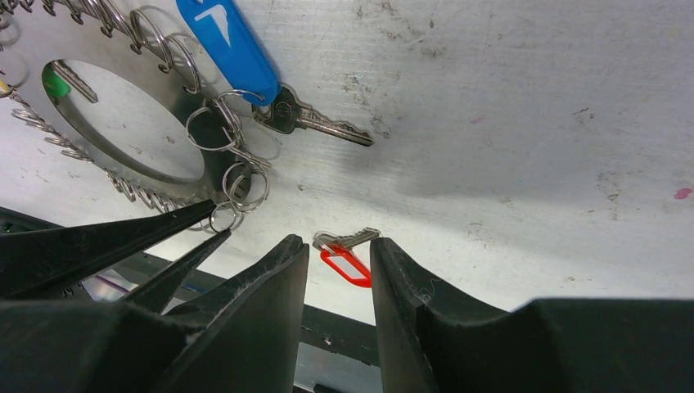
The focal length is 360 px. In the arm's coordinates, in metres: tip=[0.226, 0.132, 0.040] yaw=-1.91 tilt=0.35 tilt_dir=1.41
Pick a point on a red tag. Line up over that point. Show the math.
Red tag: at (343, 261)
Spot straight below the gripper: (360, 185)
Error right in the picture ≈ -0.006 m
Error up in the picture ≈ -0.076 m
Picture right, in the arm's axes = (cos(yaw), sin(yaw)) = (cos(-1.91), sin(-1.91)) = (-0.333, -0.943)
Picture up, in the arm's axes = (-sin(yaw), cos(yaw)) = (0.943, -0.333)
Move = error right × picture right + error up × picture up = -0.006 × (-0.333, -0.943) + (-0.076) × (0.943, -0.333) = (-0.070, 0.031) m
Target = tip + move = (0.226, 0.132) + (-0.070, 0.031) = (0.156, 0.163) m
Distance to move = √((-0.070)² + 0.031²) = 0.077 m
Lined up to begin with (within 0.02 m)? 0.077 ≥ 0.02, so no
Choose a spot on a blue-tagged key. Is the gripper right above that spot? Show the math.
Blue-tagged key: at (213, 18)
Spot straight below the gripper: (360, 185)
Error right in the picture ≈ -0.055 m
Error up in the picture ≈ 0.070 m
Picture right, in the arm's axes = (cos(yaw), sin(yaw)) = (cos(-1.91), sin(-1.91)) = (-0.333, -0.943)
Picture up, in the arm's axes = (-sin(yaw), cos(yaw)) = (0.943, -0.333)
Move = error right × picture right + error up × picture up = -0.055 × (-0.333, -0.943) + 0.070 × (0.943, -0.333) = (0.084, 0.029) m
Target = tip + move = (0.226, 0.132) + (0.084, 0.029) = (0.310, 0.161) m
Distance to move = √(0.084² + 0.029²) = 0.089 m
Lined up (within 0.02 m)? 0.089 ≥ 0.02, so no
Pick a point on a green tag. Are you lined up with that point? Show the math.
Green tag: at (56, 86)
Spot straight below the gripper: (360, 185)
Error right in the picture ≈ -0.170 m
Error up in the picture ≈ 0.013 m
Picture right, in the arm's axes = (cos(yaw), sin(yaw)) = (cos(-1.91), sin(-1.91)) = (-0.333, -0.943)
Picture up, in the arm's axes = (-sin(yaw), cos(yaw)) = (0.943, -0.333)
Move = error right × picture right + error up × picture up = -0.170 × (-0.333, -0.943) + 0.013 × (0.943, -0.333) = (0.069, 0.156) m
Target = tip + move = (0.226, 0.132) + (0.069, 0.156) = (0.295, 0.288) m
Distance to move = √(0.069² + 0.156²) = 0.171 m
Lined up (within 0.02 m)? 0.171 ≥ 0.02, so no
